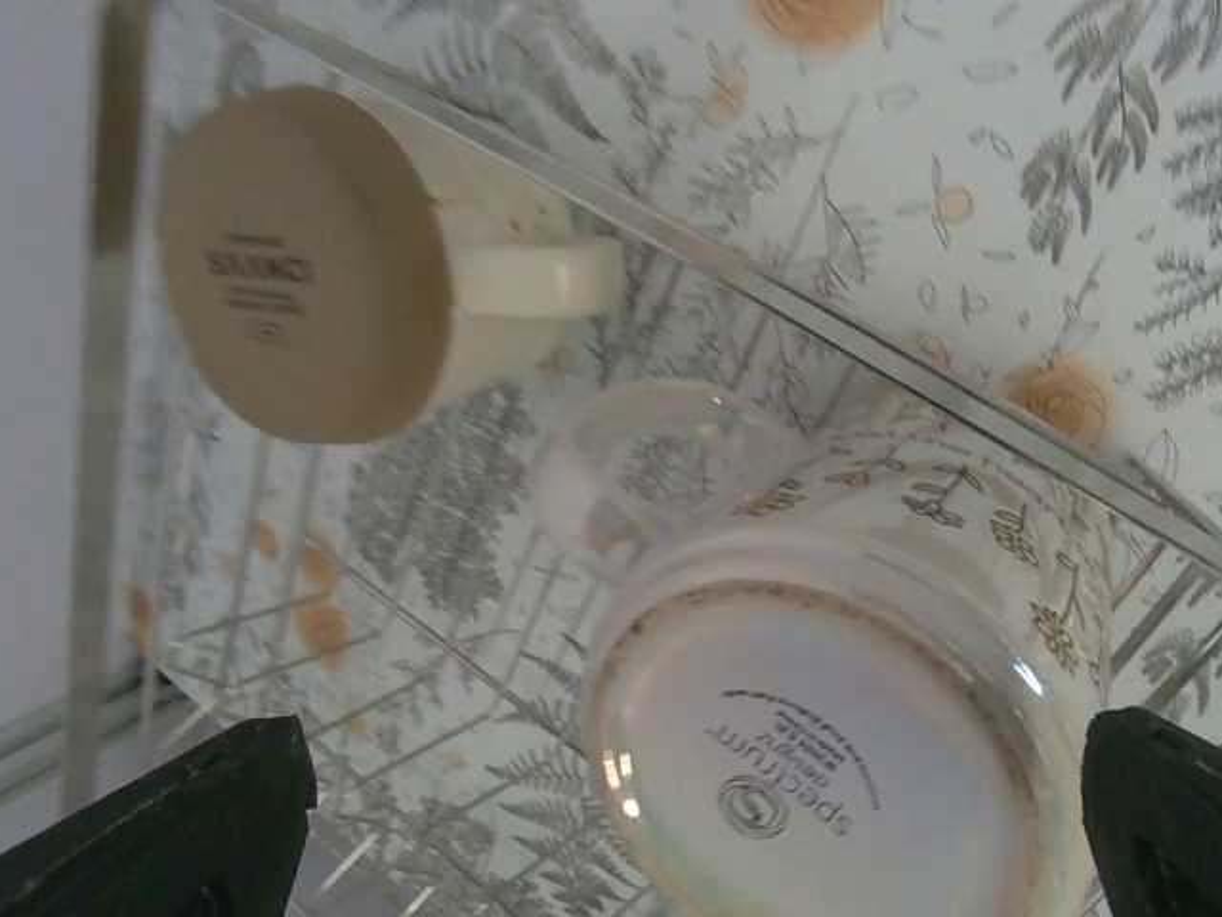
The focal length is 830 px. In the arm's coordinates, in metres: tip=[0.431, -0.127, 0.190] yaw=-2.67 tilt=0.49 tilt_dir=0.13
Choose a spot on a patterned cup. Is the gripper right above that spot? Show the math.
Patterned cup: at (835, 709)
Going straight down, the gripper lands at: (790, 632)
Gap right in the image ≈ 0.007 m
Gap up in the image ≈ -0.013 m
Image right, in the arm's axes = (cos(yaw), sin(yaw)) = (cos(-2.67), sin(-2.67)) = (-0.891, -0.454)
Image up, in the arm's axes = (-sin(yaw), cos(yaw)) = (0.454, -0.891)
Move = gap right × image right + gap up × image up = 0.007 × (-0.891, -0.454) + (-0.013) × (0.454, -0.891) = (-0.012, 0.008) m
Target = tip + move = (0.431, -0.127) + (-0.012, 0.008) = (0.419, -0.119) m
Distance to move = √((-0.012)² + 0.008²) = 0.014 m
Lined up (within 0.02 m)? 0.014 < 0.02, so yes
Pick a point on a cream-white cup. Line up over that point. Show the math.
Cream-white cup: at (312, 258)
Going straight down, the gripper lands at: (790, 632)
Gap right in the image ≈ -0.135 m
Gap up in the image ≈ 0.053 m
Image right, in the arm's axes = (cos(yaw), sin(yaw)) = (cos(-2.67), sin(-2.67)) = (-0.891, -0.454)
Image up, in the arm's axes = (-sin(yaw), cos(yaw)) = (0.454, -0.891)
Move = gap right × image right + gap up × image up = -0.135 × (-0.891, -0.454) + 0.053 × (0.454, -0.891) = (0.144, 0.014) m
Target = tip + move = (0.431, -0.127) + (0.144, 0.014) = (0.575, -0.113) m
Distance to move = √(0.144² + 0.014²) = 0.145 m
Lined up already (within 0.02 m)? 0.145 ≥ 0.02, so no
